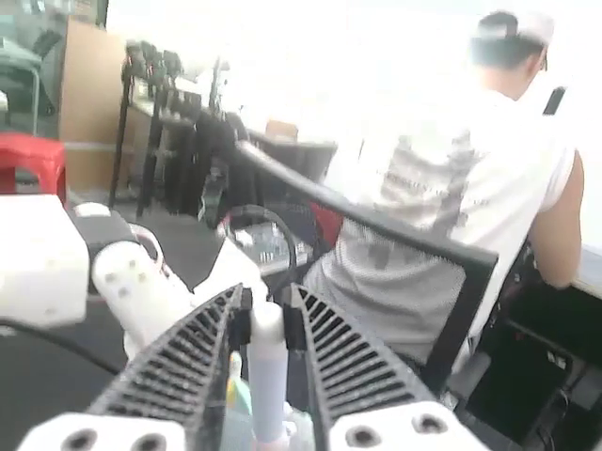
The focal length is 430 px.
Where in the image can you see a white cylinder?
(268, 377)

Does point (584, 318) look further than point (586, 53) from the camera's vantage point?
No

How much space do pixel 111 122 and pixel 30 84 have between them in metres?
0.394

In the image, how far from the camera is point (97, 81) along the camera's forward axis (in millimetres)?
2087

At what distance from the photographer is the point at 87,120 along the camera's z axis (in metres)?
2.134

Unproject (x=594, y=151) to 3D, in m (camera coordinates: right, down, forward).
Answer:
(1.212, -0.278, 1.737)

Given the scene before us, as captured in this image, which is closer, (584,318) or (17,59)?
(584,318)

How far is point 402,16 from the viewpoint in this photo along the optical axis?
248.0cm

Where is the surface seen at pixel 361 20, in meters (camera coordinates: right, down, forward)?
(0.393, -1.203, 2.573)

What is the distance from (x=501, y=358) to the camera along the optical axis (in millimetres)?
1498

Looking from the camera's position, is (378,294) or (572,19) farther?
(572,19)

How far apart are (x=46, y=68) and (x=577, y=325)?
2.496 m

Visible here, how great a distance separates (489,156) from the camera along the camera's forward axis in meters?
0.691

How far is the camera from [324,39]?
8.629 feet

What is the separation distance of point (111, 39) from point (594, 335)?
7.698ft

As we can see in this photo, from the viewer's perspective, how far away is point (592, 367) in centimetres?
142.0

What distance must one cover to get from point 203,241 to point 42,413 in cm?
41.3

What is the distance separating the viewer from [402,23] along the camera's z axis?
2477mm
